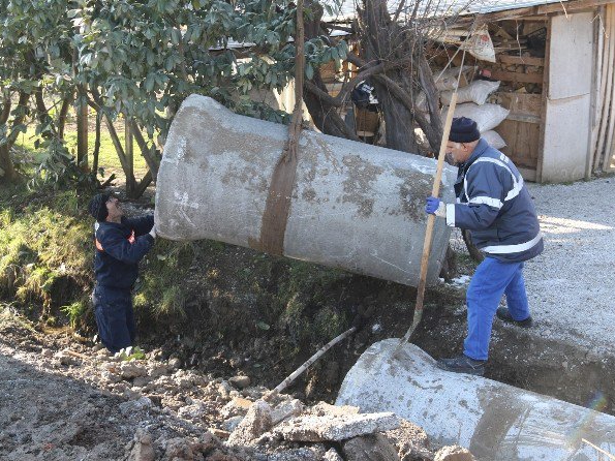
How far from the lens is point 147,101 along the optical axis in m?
5.71

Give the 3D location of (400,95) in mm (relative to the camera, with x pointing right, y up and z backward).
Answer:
(751, 1089, -6427)

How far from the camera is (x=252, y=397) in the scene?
5.70 m

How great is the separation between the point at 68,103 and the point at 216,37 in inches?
111

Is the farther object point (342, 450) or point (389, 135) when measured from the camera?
point (389, 135)

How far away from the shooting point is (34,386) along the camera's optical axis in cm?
501

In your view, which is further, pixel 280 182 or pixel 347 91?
pixel 347 91

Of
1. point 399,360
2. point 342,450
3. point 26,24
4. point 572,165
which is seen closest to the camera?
point 342,450

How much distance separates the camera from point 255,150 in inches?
210

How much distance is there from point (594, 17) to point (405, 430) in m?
7.16

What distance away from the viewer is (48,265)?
784 centimetres

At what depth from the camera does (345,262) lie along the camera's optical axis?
17.9 feet

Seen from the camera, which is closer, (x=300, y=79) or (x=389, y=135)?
(x=300, y=79)

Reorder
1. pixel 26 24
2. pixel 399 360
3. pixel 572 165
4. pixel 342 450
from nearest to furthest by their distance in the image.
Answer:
pixel 342 450 → pixel 399 360 → pixel 26 24 → pixel 572 165

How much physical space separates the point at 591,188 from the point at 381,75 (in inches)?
174

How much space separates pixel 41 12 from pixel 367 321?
134 inches

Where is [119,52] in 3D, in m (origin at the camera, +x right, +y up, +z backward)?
(-1.28, 1.21, -5.39)

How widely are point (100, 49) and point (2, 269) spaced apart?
3436 millimetres

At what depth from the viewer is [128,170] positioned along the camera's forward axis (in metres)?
8.63

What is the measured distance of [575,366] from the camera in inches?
212

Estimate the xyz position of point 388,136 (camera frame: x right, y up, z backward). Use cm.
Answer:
(67, 78, -666)

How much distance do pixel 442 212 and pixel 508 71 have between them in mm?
5670

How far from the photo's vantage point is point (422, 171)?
211 inches
